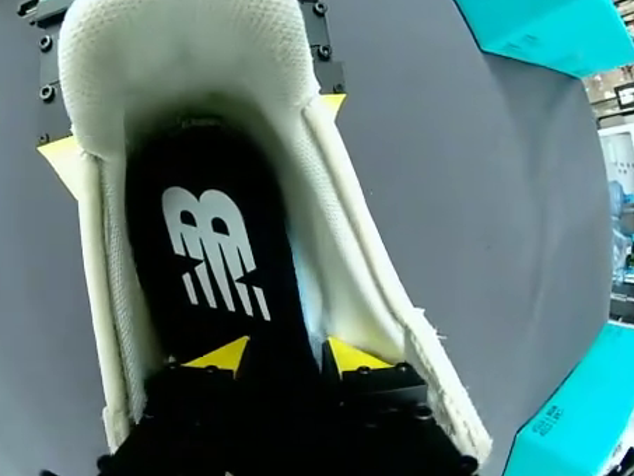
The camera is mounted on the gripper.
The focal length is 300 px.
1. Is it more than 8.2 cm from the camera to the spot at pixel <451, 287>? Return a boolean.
True
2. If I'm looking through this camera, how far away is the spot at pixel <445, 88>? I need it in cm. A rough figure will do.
Roughly 18 cm.
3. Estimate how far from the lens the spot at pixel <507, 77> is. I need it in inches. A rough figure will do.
The camera is 8 in from the spot at pixel <507, 77>.
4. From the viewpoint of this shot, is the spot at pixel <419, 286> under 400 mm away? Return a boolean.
True
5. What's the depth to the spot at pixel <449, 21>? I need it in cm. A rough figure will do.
Roughly 18 cm.
